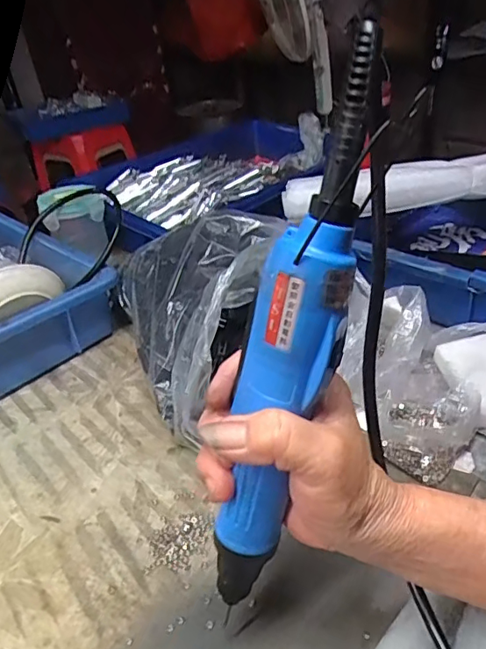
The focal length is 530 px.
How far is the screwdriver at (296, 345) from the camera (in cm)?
22.7
